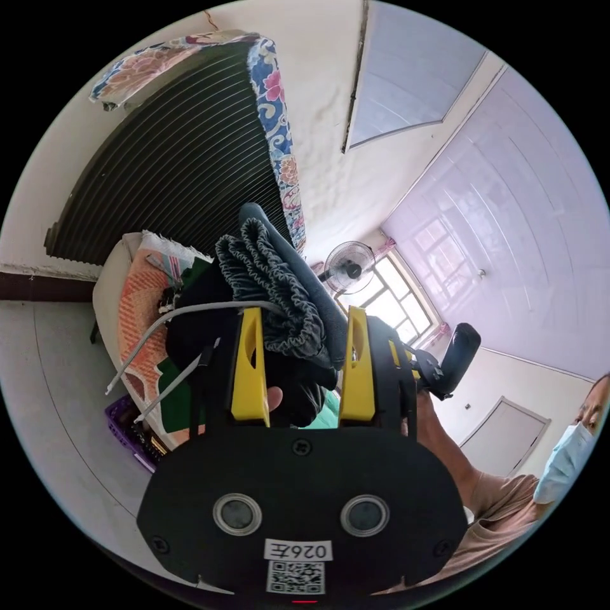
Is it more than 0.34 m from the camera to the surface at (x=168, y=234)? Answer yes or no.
yes
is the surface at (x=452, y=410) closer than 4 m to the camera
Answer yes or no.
yes
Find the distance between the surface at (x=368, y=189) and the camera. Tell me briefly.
1.56 m.
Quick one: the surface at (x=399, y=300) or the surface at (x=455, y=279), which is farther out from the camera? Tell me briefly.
The surface at (x=399, y=300) is the more distant one.
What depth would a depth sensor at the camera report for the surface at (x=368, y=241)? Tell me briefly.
Maybe 3.88 m.
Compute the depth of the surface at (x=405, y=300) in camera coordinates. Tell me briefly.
Somewhere near 4.15 m.
